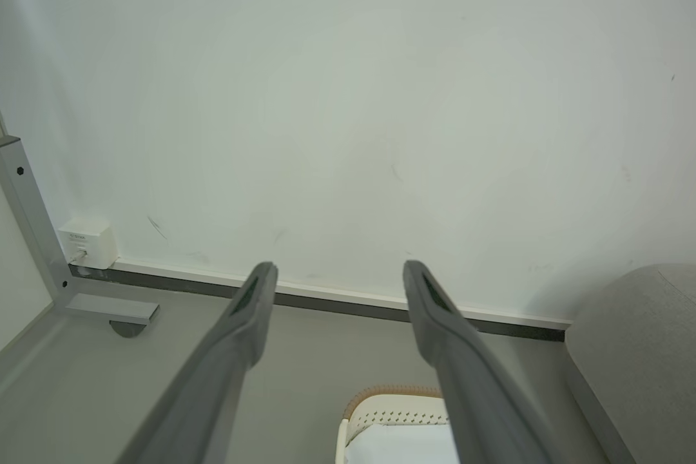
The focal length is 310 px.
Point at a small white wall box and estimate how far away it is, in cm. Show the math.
Pixel: (87, 236)
Opposite edges: (87, 218), (87, 267)
Span in pixels = 267 - 218 = 49 px
Actual span ≈ 10.7 cm
Distance from the camera = focal length · actual span / span in pixels = 310 · 10.7 / 49 = 67.7 cm
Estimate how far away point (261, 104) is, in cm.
53.5
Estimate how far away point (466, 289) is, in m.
0.735
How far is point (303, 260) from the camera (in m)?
0.710
